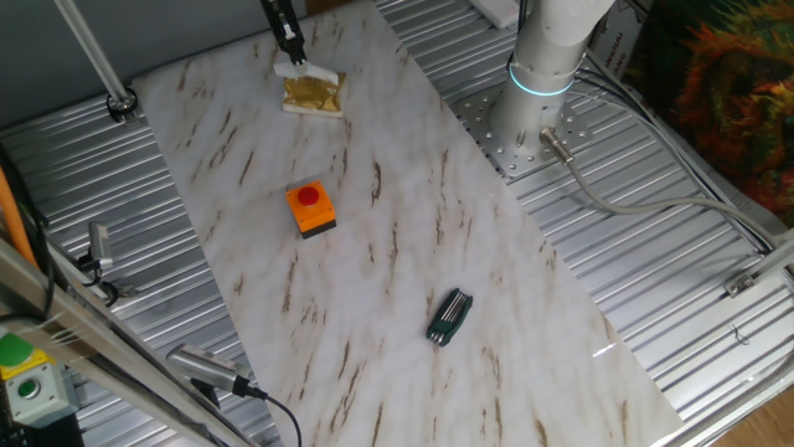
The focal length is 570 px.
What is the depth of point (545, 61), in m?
1.020
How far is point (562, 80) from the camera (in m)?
1.067
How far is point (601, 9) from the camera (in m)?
0.917
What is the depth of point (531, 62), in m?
1.038
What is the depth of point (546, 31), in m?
0.964
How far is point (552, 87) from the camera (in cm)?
107.6
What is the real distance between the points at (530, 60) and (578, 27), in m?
0.110
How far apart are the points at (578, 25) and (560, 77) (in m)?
0.127
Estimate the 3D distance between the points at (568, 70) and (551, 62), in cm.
4.9
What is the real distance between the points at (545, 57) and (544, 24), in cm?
7.3
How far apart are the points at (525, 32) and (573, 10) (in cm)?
11.7
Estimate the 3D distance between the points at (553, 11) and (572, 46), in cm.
9.7
